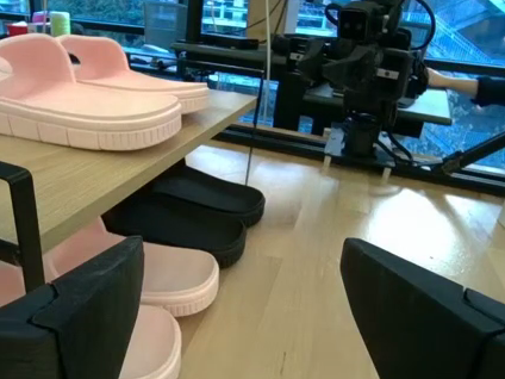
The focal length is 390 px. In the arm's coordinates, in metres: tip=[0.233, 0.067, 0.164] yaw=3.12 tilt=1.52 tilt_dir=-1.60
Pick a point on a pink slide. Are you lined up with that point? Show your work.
Pink slide: at (29, 103)
Where the gripper would land, going straight down: below the picture
Error right in the picture ≈ -0.145 m
Error up in the picture ≈ 0.194 m
Picture right, in the arm's axes = (cos(yaw), sin(yaw)) = (cos(3.12), sin(3.12)) = (-1.000, 0.022)
Picture up, in the arm's axes = (-sin(yaw), cos(yaw)) = (-0.022, -1.000)
Move = error right · picture right + error up · picture up = -0.145 · (-1.000, 0.022) + 0.194 · (-0.022, -1.000) = (0.141, -0.197) m
Goal = tip + move = (0.233, 0.067) + (0.141, -0.197) = (0.374, -0.130) m
Length of the move = √(0.141² + (-0.197)²) = 0.242 m
Lined up (within 0.02 m)? 0.242 ≥ 0.02, so no
